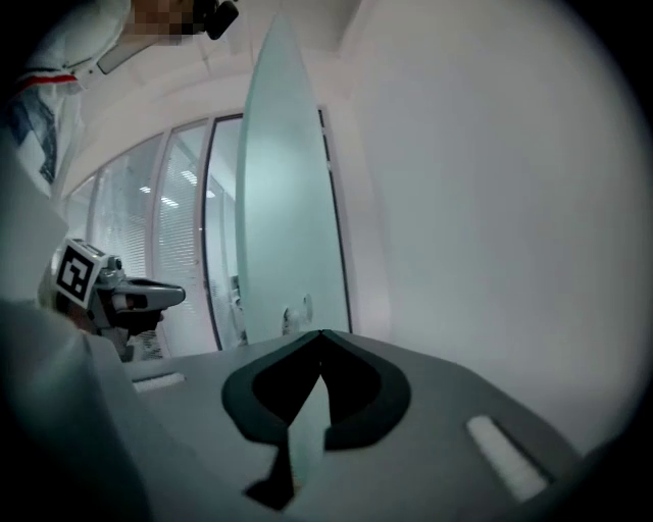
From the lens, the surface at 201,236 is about 78.6 cm away.
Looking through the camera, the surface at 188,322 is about 73.1 cm away.
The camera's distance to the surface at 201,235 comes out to 78.7 cm.
